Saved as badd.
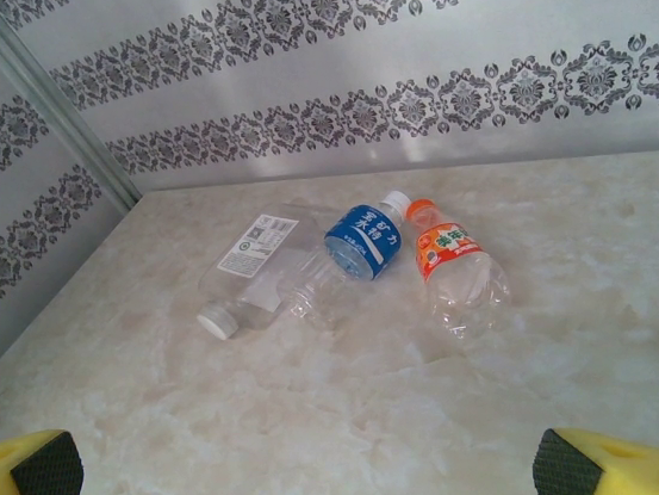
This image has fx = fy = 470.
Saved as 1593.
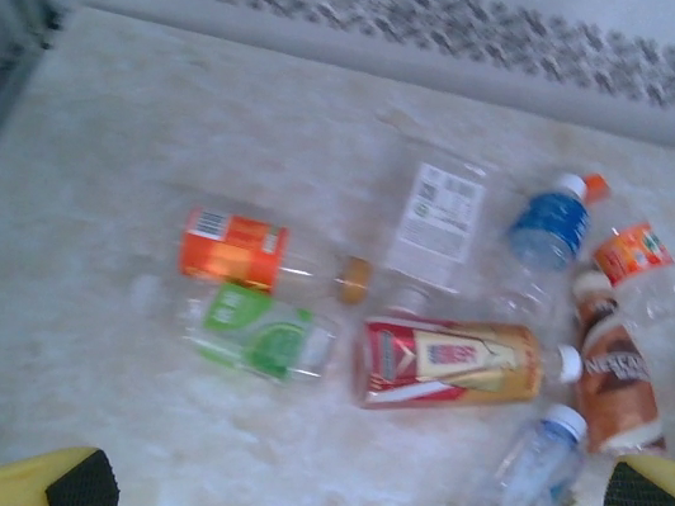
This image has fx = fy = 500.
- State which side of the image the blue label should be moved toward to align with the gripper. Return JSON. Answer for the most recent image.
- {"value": "left"}
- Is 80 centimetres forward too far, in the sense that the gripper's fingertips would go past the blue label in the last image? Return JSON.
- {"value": true}
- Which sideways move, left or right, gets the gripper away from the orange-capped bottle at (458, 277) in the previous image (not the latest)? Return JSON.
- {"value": "left"}
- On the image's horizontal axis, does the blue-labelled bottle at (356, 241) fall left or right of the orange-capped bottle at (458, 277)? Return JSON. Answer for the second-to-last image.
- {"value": "left"}
